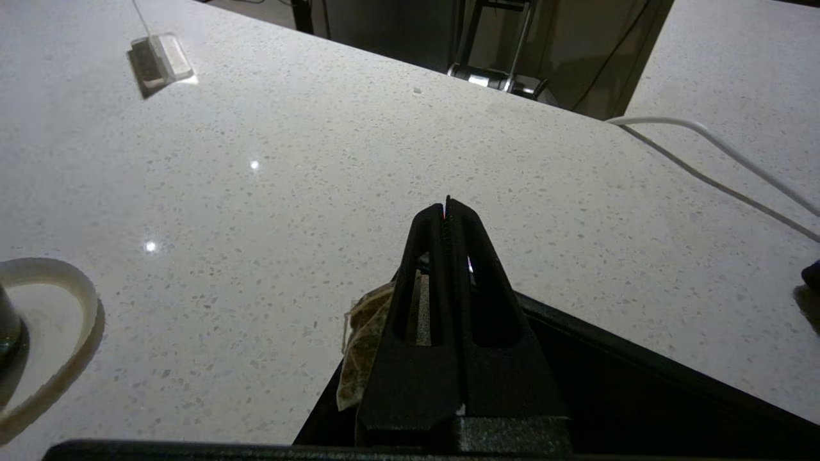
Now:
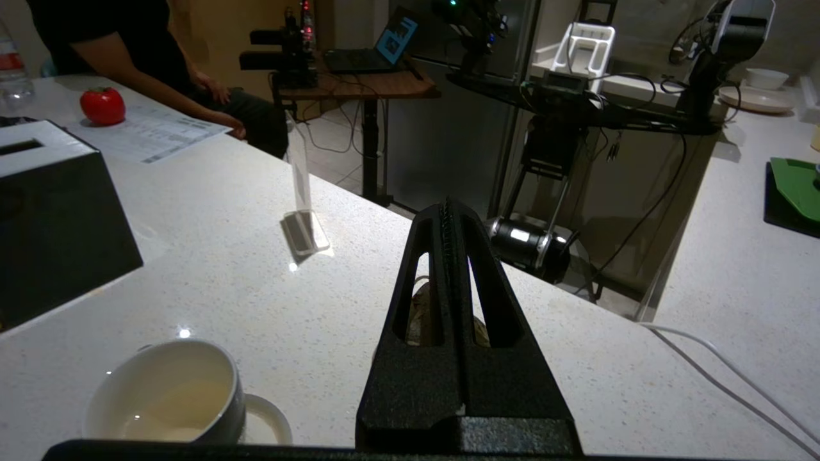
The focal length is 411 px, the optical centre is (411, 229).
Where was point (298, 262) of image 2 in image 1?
[147, 96]
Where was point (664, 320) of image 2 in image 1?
[637, 113]
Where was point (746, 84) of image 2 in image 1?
out of view
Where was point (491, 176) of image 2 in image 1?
[444, 23]
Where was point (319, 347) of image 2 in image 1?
[164, 191]
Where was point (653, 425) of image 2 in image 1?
[619, 234]
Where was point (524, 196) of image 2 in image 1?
[485, 46]
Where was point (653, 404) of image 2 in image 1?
[621, 209]
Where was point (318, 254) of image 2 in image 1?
[176, 84]
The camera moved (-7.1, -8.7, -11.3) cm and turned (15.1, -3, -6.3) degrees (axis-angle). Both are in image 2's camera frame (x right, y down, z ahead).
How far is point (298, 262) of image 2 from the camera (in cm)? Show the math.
Same point in image 1: (147, 96)
Lens distortion: small
Corrected for the turn = (147, 96) rotated by (-15.1, 3, 6.3) degrees = (199, 186)
Disparity in x = 199 - 298 = -99 px
Pixels from centre = 199 - 411 = -212 px
Depth = (focal length * move right - pixels from centre * move ahead) / disparity = (411 * (-7.1) - (-212) * (-11.3)) / (-99) = (-2918.1 - 2395.6) / (-99) = -5313.7 / (-99) = 53.7 cm
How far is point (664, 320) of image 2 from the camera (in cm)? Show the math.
Same point in image 1: (637, 113)
Lens distortion: small
Corrected for the turn = (637, 113) rotated by (-15.1, 3, 6.3) degrees = (664, 249)
Disparity in y = 249 - 320 = -71 px
Pixels from centre = 249 - 229 = 20 px
Depth = (focal length * move down - pixels from centre * move ahead) / disparity = (411 * (-8.7) - 20 * (-11.3)) / (-71) = (-3575.7 - (-226)) / (-71) = -3349.7 / (-71) = 47.2 cm
